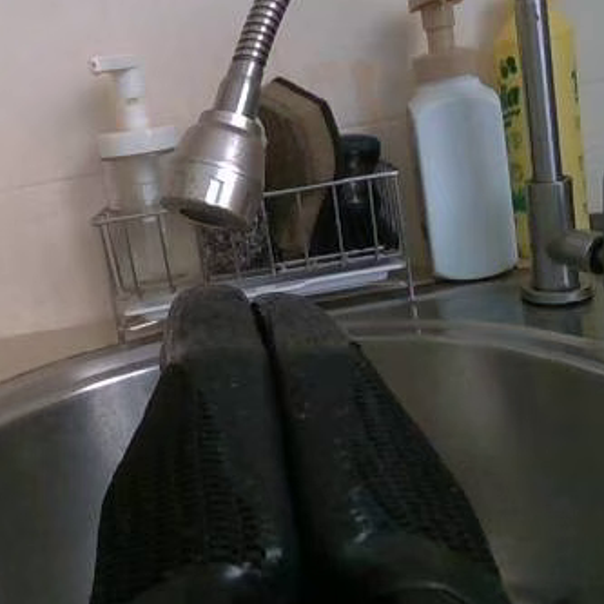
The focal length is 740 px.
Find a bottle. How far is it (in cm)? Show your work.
Position in the image: (454, 111)
Edge pixels: (416, 139), (502, 127)
Apparent size = √((502 − 416)² + (139 − 127)²) = 87 px
Real size ≈ 5.3 cm
Depth = focal length × real size ÷ apparent size = 740 × 5.3 ÷ 87 = 45.1 cm
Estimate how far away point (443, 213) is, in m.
0.48
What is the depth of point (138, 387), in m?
0.45
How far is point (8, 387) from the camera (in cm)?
45.2
